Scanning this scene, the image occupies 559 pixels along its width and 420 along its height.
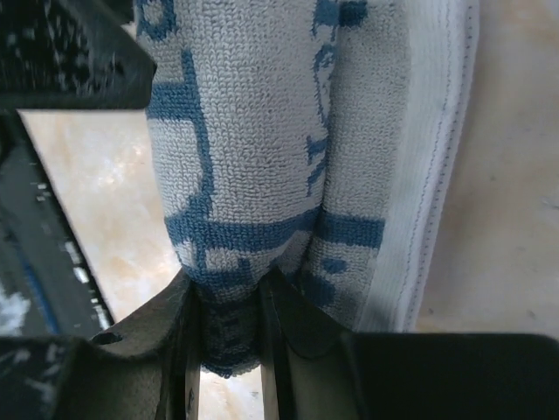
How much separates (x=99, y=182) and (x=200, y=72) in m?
0.147

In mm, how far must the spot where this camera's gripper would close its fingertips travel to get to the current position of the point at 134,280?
95

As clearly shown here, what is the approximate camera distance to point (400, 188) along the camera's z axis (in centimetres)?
11.5

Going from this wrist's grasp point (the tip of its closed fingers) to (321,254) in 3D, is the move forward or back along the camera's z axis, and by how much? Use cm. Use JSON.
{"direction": "back", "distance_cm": 1.9}

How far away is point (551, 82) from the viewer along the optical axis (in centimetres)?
10.7

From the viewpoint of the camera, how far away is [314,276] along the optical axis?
5.21 inches

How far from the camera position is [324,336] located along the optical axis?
75 mm

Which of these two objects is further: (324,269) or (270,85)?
(324,269)

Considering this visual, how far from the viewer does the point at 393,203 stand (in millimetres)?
117

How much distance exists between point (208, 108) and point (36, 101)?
0.123 feet

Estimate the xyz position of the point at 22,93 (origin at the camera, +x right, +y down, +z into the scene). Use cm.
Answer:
(-4.9, -2.2, 6.8)

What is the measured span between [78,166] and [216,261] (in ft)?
0.504

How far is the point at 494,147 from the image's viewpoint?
0.382 feet

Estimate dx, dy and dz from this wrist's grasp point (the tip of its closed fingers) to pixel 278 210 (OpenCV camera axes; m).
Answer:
(0.017, -0.021, -0.042)

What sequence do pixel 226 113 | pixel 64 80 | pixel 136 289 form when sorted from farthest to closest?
pixel 136 289 > pixel 226 113 > pixel 64 80

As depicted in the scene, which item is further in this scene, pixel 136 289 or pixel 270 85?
pixel 136 289

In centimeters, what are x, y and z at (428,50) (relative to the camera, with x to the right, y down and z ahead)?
(3.9, -4.2, 10.4)

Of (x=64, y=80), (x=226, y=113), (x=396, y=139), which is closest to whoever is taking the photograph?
(x=64, y=80)

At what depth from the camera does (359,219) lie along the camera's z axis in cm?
12.1

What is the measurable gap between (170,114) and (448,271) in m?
0.102

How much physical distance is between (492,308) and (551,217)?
33mm

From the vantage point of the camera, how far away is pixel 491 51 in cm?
11.2

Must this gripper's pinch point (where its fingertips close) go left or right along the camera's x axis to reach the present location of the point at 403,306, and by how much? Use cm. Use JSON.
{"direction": "right", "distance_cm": 5.5}

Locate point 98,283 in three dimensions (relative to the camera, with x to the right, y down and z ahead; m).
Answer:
(-0.116, 0.046, 0.231)

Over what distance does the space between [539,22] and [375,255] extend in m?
0.076

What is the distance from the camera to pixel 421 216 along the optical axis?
0.113m

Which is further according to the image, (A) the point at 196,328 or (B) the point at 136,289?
(B) the point at 136,289
